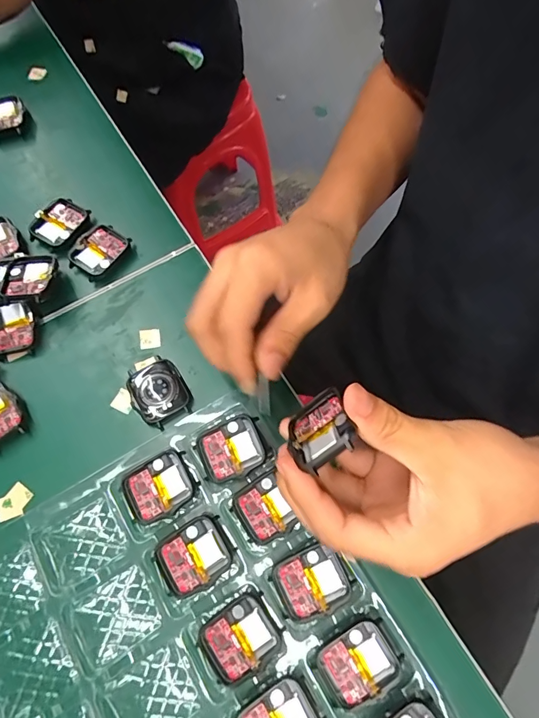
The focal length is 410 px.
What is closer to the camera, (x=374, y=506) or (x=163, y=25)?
(x=374, y=506)

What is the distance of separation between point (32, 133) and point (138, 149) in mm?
335

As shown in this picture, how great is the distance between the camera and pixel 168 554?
26.1 cm

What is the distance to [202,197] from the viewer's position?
4.314ft

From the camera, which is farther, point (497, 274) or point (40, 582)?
point (497, 274)

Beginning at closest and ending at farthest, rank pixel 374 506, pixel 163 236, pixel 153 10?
pixel 374 506 → pixel 163 236 → pixel 153 10

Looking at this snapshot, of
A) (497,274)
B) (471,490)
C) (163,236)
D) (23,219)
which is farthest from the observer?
(163,236)

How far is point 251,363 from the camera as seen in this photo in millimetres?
243

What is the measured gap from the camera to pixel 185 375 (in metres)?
0.31

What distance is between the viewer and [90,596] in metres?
0.26

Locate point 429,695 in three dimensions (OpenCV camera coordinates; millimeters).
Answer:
(91, 193, 236)

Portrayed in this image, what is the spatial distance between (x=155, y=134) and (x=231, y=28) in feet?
0.71

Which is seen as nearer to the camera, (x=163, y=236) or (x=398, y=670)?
(x=398, y=670)

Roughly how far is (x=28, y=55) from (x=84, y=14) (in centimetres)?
11.2

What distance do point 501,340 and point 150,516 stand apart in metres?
0.28

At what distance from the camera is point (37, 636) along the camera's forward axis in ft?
0.82

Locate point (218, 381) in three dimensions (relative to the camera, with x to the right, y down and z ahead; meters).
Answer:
(-0.039, 0.017, 0.313)

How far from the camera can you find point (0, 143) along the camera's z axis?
15.36 inches

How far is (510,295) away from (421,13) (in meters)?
0.22

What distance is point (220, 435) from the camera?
11.23 inches

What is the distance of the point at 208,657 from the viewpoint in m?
0.24

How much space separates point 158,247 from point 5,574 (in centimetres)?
37.4

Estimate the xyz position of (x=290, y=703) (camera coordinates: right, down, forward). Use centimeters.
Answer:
(1.2, 19.8, 23.8)
